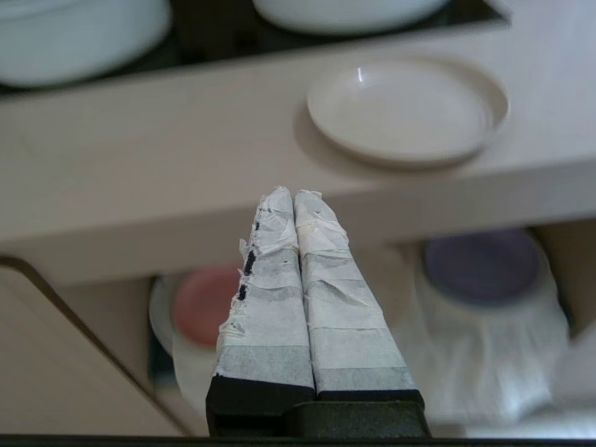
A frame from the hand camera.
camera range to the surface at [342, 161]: 40.9 centimeters.
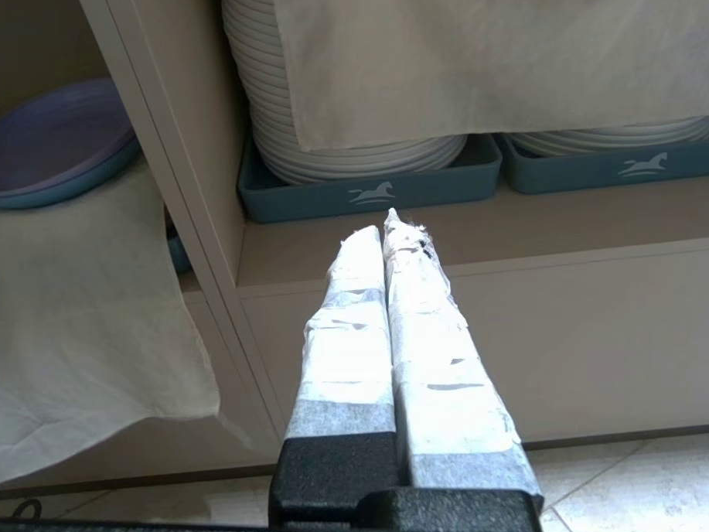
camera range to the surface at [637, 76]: 41.2 centimeters.
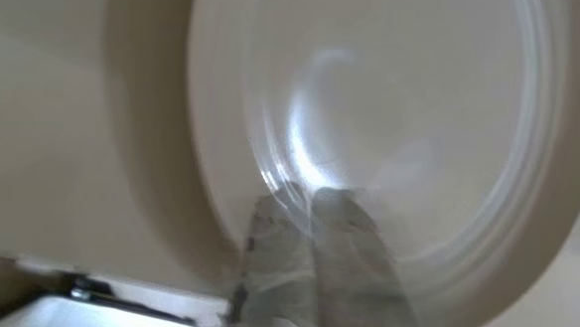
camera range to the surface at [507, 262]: 28.3 centimeters.
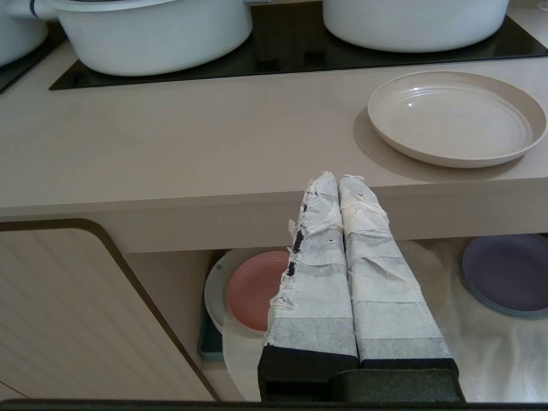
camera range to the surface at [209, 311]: 77.6 centimeters.
